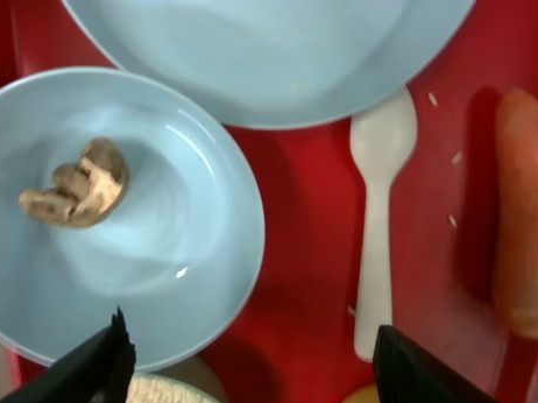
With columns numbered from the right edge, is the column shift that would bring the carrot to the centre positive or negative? Positive
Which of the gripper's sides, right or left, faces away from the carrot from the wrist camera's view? Left
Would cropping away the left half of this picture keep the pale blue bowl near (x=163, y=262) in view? No
